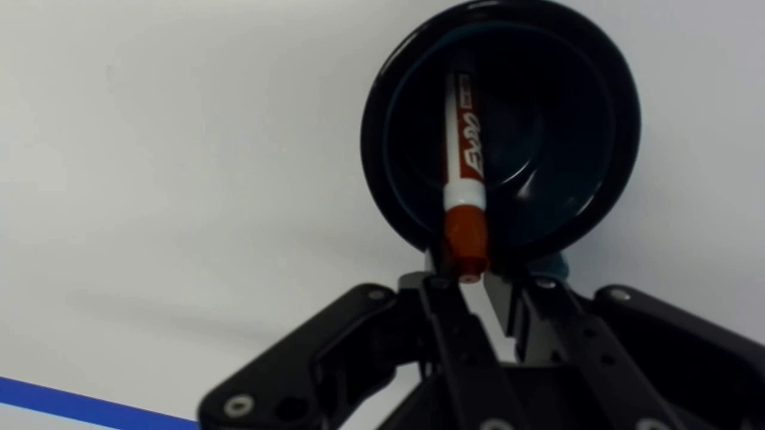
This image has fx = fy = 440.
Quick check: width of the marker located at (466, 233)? about 1.5 cm
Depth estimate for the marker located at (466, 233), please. about 16.0 cm
